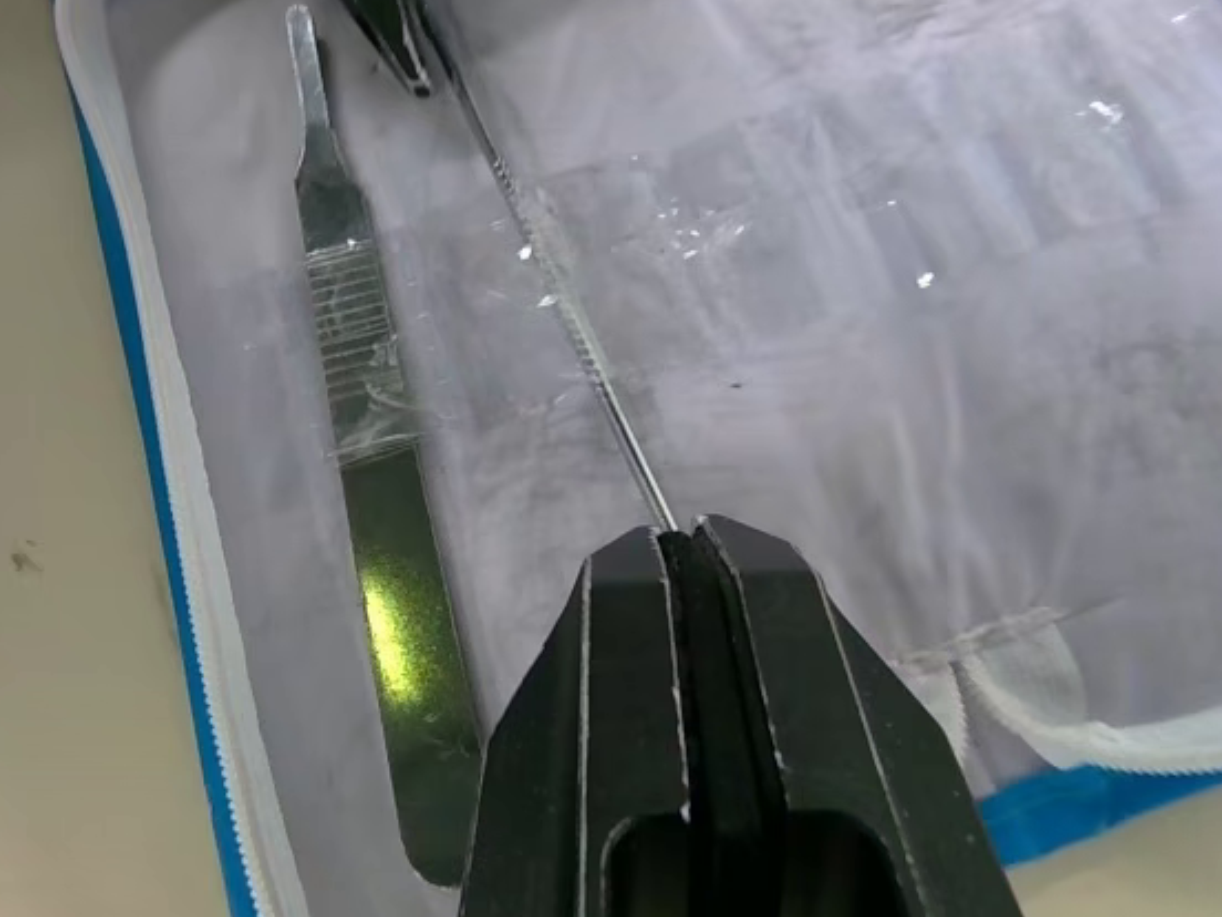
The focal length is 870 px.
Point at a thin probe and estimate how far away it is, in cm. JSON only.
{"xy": [627, 439], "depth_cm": 11.3}
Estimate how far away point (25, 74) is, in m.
0.14
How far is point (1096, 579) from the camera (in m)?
0.11
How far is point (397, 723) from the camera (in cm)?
10.6
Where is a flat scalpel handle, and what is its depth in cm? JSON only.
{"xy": [379, 526], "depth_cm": 11.2}
